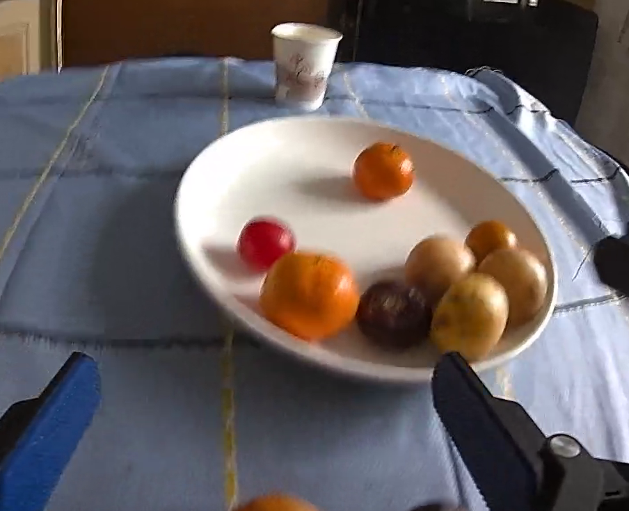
> Tell me the distance between the camera and point x=507, y=175. Roughly is fine. Answer in a sentence.
The depth is 16 in.
> please estimate depth for point x=284, y=484
Roughly is fine. Answer in a sentence.
The camera is 7 in from point x=284, y=484.
> Has point x=377, y=333 got more than 4.9 in of space between it and the camera?
yes
> Quick one: depth of point x=167, y=370? Roughly is fine. Tell me briefly.
Roughly 8 in.
> What distance is point x=616, y=150 from the camera at? Roughly is fine. Tell me briefly.
Somewhere near 52 in.
> Can you see whether point x=538, y=355 or point x=306, y=153 is farther from the camera? Answer in a sentence.
I'd go with point x=306, y=153.
